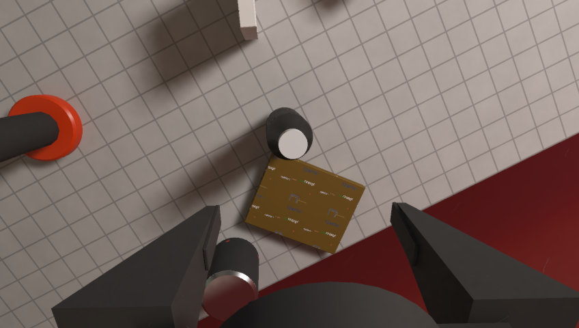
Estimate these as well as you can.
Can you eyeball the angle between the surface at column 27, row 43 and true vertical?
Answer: ~90°
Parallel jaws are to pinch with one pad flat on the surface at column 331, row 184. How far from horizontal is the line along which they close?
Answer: ~90°
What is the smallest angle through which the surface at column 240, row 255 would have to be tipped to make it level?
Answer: ~90°
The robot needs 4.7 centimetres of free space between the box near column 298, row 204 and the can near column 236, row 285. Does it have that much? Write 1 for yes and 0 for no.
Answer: 0
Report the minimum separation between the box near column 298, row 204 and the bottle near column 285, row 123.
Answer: ~1.1 centimetres
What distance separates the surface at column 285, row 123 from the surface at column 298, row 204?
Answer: ~17.5 centimetres
